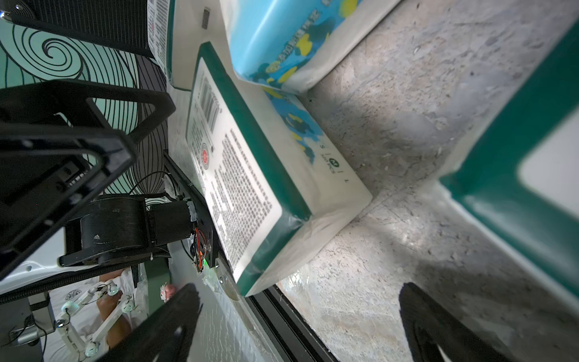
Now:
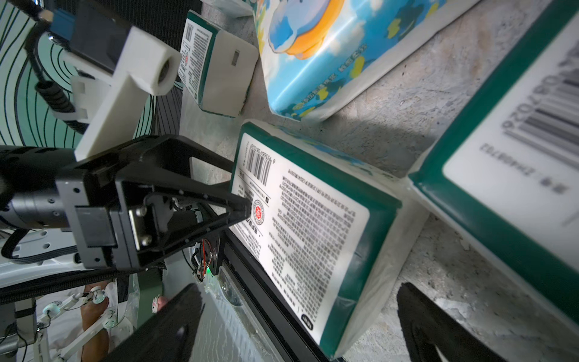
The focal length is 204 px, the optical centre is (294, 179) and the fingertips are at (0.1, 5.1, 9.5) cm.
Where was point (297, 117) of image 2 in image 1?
[275, 83]
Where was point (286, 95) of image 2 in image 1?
[253, 51]
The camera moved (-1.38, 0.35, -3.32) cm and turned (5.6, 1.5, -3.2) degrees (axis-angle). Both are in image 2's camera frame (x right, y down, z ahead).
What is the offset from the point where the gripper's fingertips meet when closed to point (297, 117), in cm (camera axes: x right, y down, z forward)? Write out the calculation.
In image 1: (275, 83)
Lens distortion: small
Without the rotation = (275, 83) rotated by (-5.6, -1.5, 3.2) degrees = (275, 105)
Shift in x = 275 - 297 = -22 px
Pixels from centre = 275 - 294 = -19 px
Depth = (focal length * move right - pixels from centre * move ahead) / shift = (204 * (-1.38) - (-19) * (-3.32)) / (-22) = (-281.52 - 63.08) / (-22) = -344.6 / (-22) = 15.7 cm
Right of the camera ~ 0.2 cm
Down from the camera ~ -4.4 cm
Offset = (right, down, depth) - fingertips = (0.2, -4.4, 15.7) - (0.1, 5.1, 9.5) = (0.1, -9.5, 6.2) cm
Between the fingers? no
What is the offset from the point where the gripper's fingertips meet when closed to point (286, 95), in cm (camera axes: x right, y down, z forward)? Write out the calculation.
In image 1: (253, 51)
Lens distortion: small
Without the rotation = (253, 51) rotated by (-5.6, -1.5, 3.2) degrees = (256, 75)
Shift in x = 256 - 286 = -30 px
Pixels from centre = 256 - 294 = -38 px
Depth = (focal length * move right - pixels from centre * move ahead) / shift = (204 * (-1.38) - (-38) * (-3.32)) / (-30) = (-281.52 - 126.16) / (-30) = -407.68 / (-30) = 13.6 cm
Right of the camera ~ -0.6 cm
Down from the camera ~ -5.2 cm
Offset = (right, down, depth) - fingertips = (-0.6, -5.2, 13.6) - (0.1, 5.1, 9.5) = (-0.7, -10.3, 4.1) cm
Between the fingers? no
